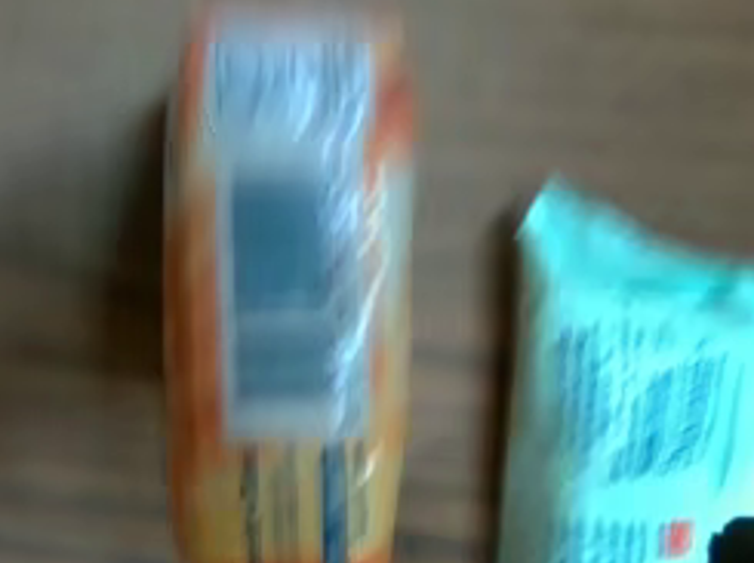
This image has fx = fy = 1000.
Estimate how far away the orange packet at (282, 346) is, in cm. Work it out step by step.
True size: about 2.7 cm
Endpoints: (167, 346), (407, 346)
Size in pixels = 407 - 167 = 240 px
Depth = focal length * true size / size in pixels = 1000 * 2.7 / 240 = 11.2 cm
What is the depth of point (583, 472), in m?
0.144
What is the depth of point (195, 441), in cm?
11.0
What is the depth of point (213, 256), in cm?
11.0
